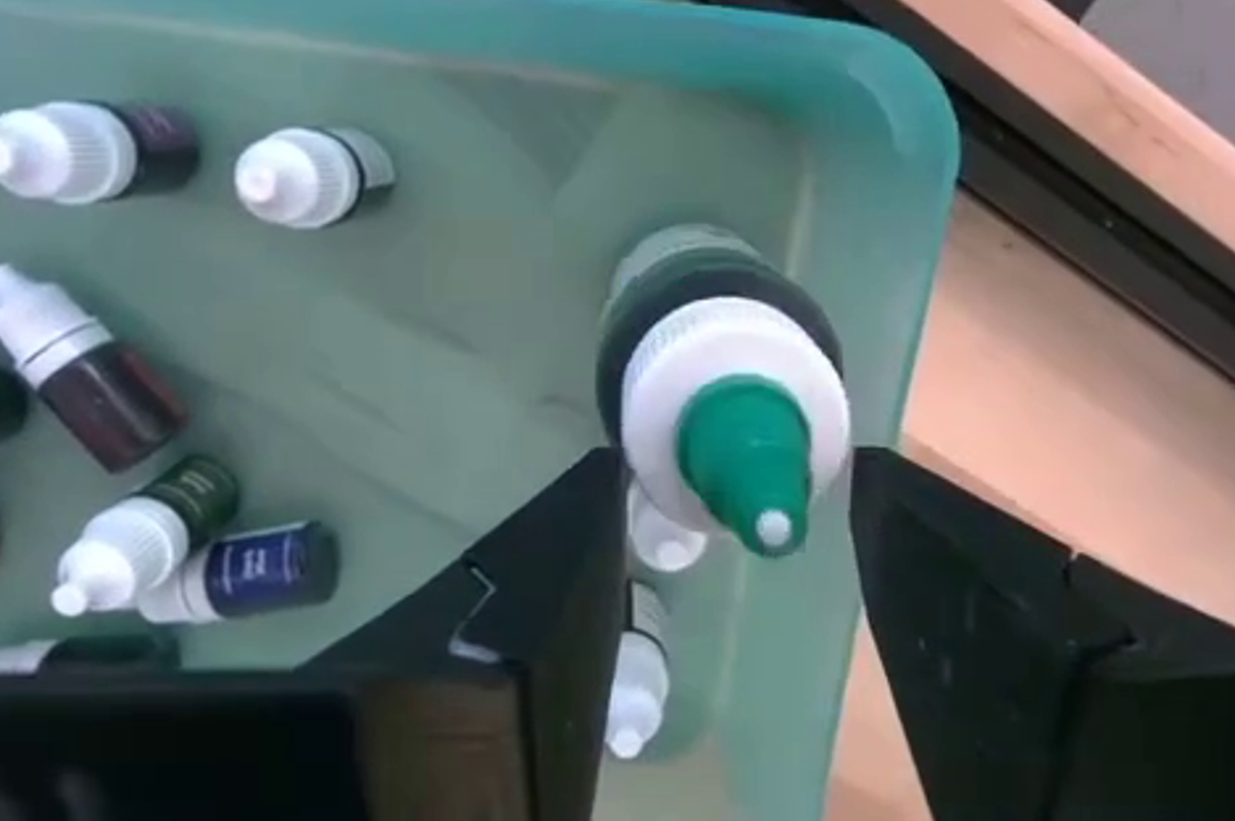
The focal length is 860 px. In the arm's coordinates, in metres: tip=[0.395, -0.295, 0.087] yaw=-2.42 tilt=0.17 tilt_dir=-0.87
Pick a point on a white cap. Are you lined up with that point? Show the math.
White cap: pixel (56, 151)
Going straight down, the gripper lands at: (721, 354)
Offset right in the image ≈ -0.115 m
Offset up in the image ≈ 0.044 m
Image right, in the arm's axes = (cos(yaw), sin(yaw)) = (cos(-2.42), sin(-2.42)) = (-0.751, -0.661)
Image up, in the arm's axes = (-sin(yaw), cos(yaw)) = (0.661, -0.751)
Move = offset right × image right + offset up × image up = -0.115 × (-0.751, -0.661) + 0.044 × (0.661, -0.751) = (0.115, 0.043) m
New position = tip + move = (0.395, -0.295) + (0.115, 0.043) = (0.510, -0.252) m
Distance to move = √(0.115² + 0.043²) = 0.123 m
Lined up (within 0.02 m)? 0.123 ≥ 0.02, so no
